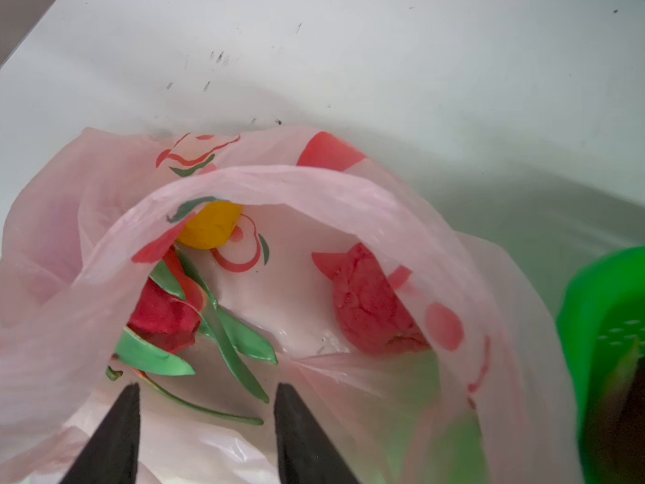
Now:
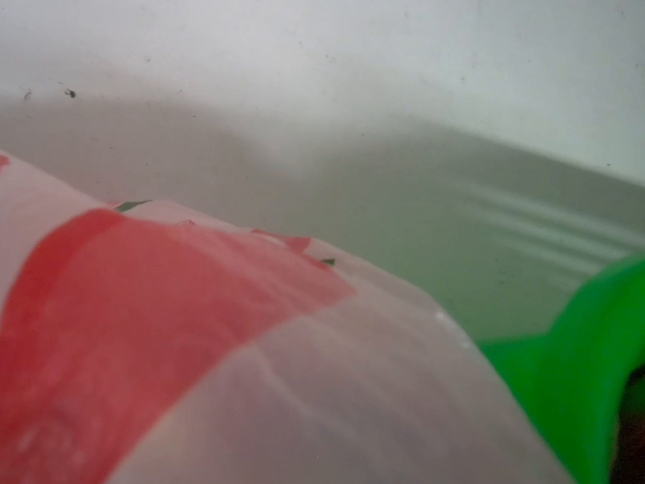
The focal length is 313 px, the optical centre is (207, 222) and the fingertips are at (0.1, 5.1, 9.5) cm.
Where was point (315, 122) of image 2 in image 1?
[445, 159]
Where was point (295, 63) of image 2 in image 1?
[434, 118]
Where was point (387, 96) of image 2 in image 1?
[507, 148]
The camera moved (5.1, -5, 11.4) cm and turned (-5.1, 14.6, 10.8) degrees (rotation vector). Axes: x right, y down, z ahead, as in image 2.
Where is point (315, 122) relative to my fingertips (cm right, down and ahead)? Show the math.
In image 1: (445, 159)
Lens distortion: small
Corrected for the turn = (445, 159) rotated by (5.1, -14.6, -10.8) degrees = (326, 108)
Disparity in y = 108 − 122 = -14 px
Pixels from centre = 108 − 222 = -114 px
Depth = (focal length × move down − pixels from centre × move ahead) / disparity = (313 × (-5) − (-114) × 11.4) / (-14) = (-1565 − (-1299.6)) / (-14) = -265.4 / (-14) = 19.0 cm
Right of the camera ≈ 6.5 cm
Down from the camera ≈ -5.7 cm
From the fingertips = (right, down, depth) − fingertips = (6.5, -5.7, 19.0) − (0.1, 5.1, 9.5) = (6.4, -10.8, 9.5) cm
Between the fingers? no
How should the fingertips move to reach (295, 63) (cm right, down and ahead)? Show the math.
In image 1: (434, 118)
Lens distortion: small, but non-square pixels can throw off triangulation
Estimated depth ≈ 19.6 cm
Right of the camera ≈ 5.5 cm
Down from the camera ≈ -9.3 cm
From the fingertips = (right, down, depth) − fingertips = (5.5, -9.3, 19.6) − (0.1, 5.1, 9.5) = (5.4, -14.4, 10.1) cm
Between the fingers? no
